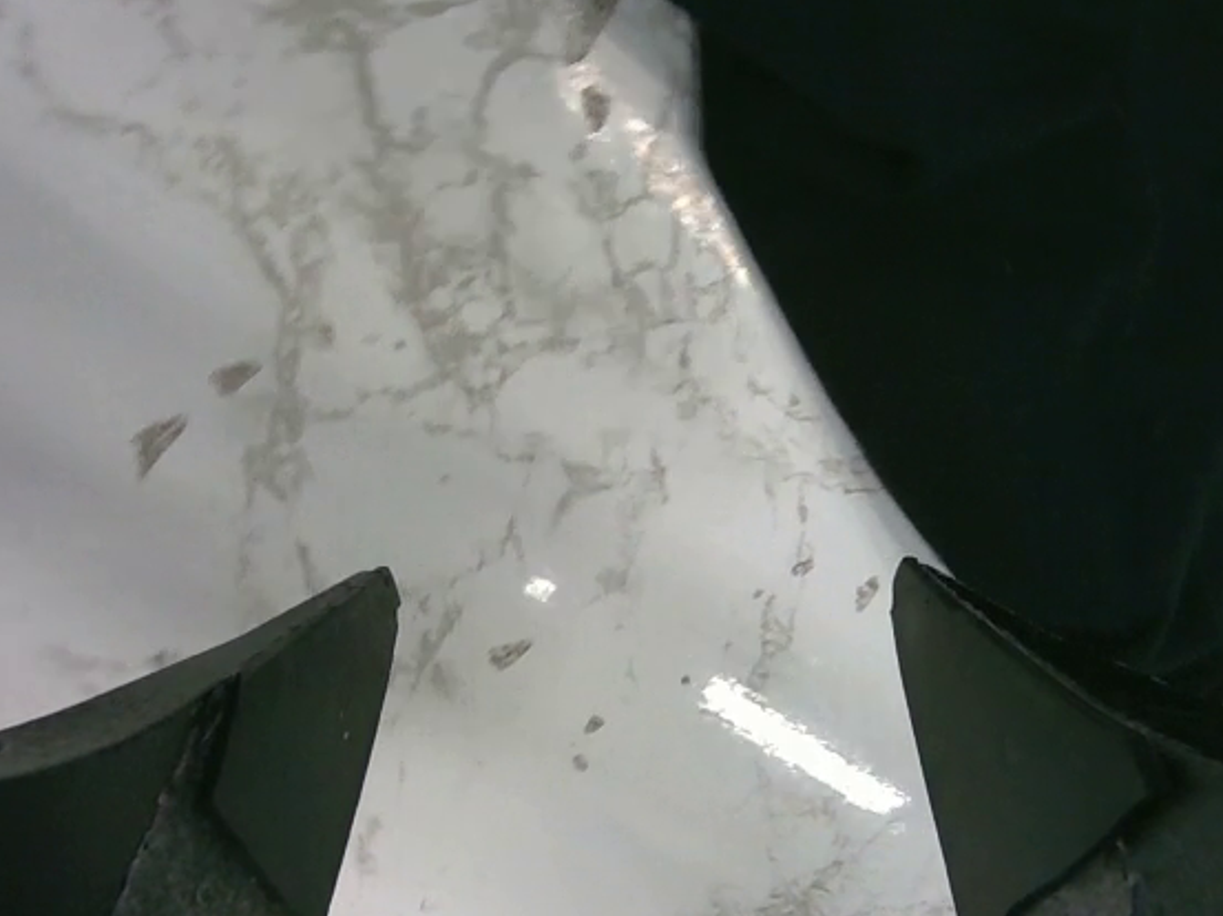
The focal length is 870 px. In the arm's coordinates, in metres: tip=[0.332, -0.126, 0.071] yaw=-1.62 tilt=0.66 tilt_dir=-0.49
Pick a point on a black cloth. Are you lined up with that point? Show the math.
Black cloth: pixel (1031, 180)
Where the gripper would land, going straight down: (560, 487)
Offset right in the picture ≈ 0.113 m
Offset up in the picture ≈ 0.070 m
Picture right, in the arm's axes = (cos(yaw), sin(yaw)) = (cos(-1.62), sin(-1.62)) = (-0.049, -0.999)
Picture up, in the arm's axes = (-sin(yaw), cos(yaw)) = (0.999, -0.049)
Move = offset right × picture right + offset up × picture up = 0.113 × (-0.049, -0.999) + 0.070 × (0.999, -0.049) = (0.064, -0.116) m
Goal = tip + move = (0.332, -0.126) + (0.064, -0.116) = (0.396, -0.242) m
Length of the move = √(0.064² + (-0.116)²) = 0.132 m
Lined up (within 0.02 m)? 0.132 ≥ 0.02, so no
